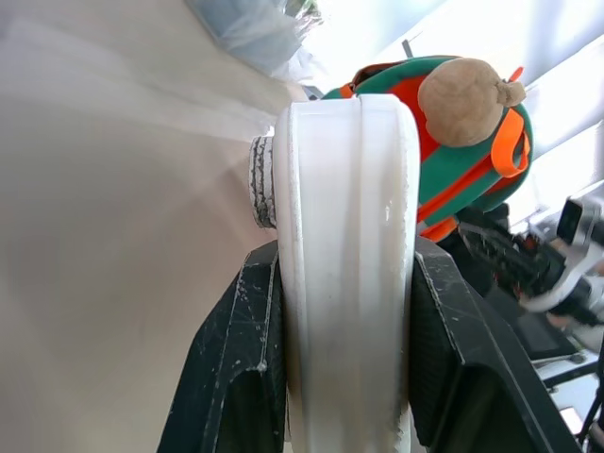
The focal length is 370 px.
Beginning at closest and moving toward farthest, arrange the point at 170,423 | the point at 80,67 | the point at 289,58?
the point at 170,423 < the point at 80,67 < the point at 289,58

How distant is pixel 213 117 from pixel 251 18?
0.166 metres

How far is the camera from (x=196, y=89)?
34.3cm

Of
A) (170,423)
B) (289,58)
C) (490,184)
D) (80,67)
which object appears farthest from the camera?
(289,58)

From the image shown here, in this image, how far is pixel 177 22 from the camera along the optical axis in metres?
0.412

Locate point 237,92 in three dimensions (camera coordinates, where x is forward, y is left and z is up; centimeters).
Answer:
(44.2, 7.7, 16.2)

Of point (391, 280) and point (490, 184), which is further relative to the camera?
point (490, 184)

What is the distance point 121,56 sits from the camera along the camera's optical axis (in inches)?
10.55

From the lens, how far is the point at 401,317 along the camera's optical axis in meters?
0.067

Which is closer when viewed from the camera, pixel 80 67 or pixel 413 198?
pixel 413 198

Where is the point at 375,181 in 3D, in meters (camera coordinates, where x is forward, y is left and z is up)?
(0.066, -0.013, 0.008)

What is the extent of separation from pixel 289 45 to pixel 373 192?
0.562m

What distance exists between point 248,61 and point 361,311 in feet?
1.727

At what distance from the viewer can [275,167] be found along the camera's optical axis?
0.225 feet

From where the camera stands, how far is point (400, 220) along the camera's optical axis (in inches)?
2.57

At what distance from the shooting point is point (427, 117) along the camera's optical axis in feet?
1.044

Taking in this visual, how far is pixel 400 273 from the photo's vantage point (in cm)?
6.6

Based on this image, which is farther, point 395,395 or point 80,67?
point 80,67

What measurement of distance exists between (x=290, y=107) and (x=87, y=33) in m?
0.252

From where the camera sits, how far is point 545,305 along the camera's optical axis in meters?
0.357

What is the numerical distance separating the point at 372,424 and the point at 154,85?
28.6 centimetres

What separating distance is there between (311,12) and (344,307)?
56.1cm

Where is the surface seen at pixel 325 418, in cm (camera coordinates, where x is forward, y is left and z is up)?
(7.3, -0.4, -3.8)
